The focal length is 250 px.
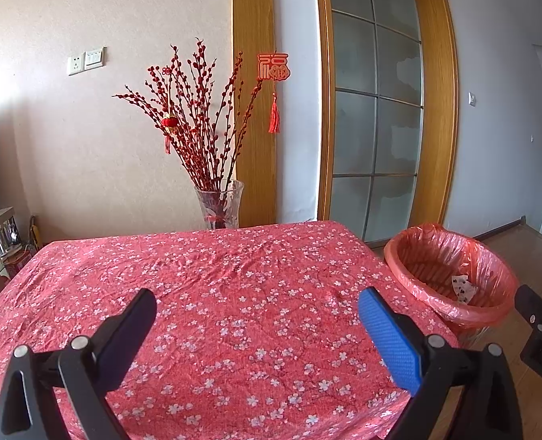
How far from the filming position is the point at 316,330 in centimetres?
25.2

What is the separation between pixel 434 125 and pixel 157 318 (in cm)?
180.5

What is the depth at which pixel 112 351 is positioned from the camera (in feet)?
0.199

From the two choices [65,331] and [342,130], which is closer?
[65,331]

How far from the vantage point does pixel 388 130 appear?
140.1 cm

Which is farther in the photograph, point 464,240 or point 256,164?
point 256,164

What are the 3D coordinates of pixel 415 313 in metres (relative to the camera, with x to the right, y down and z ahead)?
(0.189, 0.120, 0.262)

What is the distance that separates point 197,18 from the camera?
67.0cm

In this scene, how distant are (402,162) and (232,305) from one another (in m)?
1.645

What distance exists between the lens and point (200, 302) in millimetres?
292

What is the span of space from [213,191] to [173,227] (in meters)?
0.462

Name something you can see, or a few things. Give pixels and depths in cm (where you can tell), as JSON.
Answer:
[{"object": "glass vase", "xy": [220, 205]}, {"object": "red floral tablecloth", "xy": [196, 282], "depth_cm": 33.1}]

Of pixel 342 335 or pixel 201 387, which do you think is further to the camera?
pixel 342 335

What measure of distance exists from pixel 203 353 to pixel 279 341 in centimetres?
8.0

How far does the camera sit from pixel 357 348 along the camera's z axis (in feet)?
0.737

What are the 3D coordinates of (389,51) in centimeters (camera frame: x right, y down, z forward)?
(78.2, -108.7, 117.9)

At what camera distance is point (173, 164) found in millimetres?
885

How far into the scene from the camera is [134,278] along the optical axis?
326mm
